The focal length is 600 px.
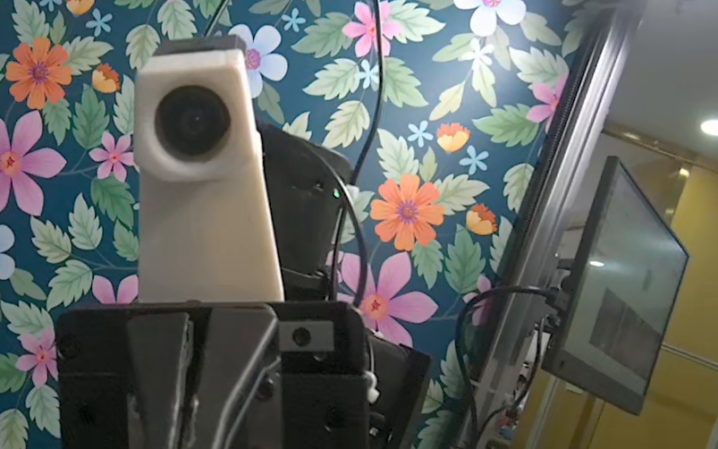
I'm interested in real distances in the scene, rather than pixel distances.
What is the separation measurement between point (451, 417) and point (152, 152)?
0.686 meters

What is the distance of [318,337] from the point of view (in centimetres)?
20.6

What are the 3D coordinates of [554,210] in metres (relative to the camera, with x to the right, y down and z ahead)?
(0.211, -0.012, 0.826)

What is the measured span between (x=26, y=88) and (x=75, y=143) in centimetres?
9.6

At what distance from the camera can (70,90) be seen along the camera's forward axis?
71.7 centimetres

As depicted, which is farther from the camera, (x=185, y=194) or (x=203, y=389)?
(x=185, y=194)

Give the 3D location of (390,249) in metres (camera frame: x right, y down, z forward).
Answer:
(0.028, 0.031, 0.802)

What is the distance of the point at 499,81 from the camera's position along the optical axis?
0.844 meters

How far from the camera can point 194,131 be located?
0.176 m

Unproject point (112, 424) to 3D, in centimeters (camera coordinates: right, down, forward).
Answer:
(-8.1, 6.3, 18.5)

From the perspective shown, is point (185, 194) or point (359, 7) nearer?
point (185, 194)

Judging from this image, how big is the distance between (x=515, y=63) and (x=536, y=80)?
0.103 feet

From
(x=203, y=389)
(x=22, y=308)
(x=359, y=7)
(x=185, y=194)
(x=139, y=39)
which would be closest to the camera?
(x=203, y=389)

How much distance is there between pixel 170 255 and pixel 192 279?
0.012 metres

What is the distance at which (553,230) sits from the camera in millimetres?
825

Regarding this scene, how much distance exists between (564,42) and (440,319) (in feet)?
1.149

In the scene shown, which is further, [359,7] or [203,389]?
[359,7]

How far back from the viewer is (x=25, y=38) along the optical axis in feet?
2.316

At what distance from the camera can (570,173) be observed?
2.735 ft

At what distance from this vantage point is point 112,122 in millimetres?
728

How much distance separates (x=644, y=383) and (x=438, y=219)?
0.321m

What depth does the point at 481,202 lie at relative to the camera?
83.2 centimetres

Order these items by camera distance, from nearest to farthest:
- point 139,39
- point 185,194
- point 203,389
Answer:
1. point 203,389
2. point 185,194
3. point 139,39
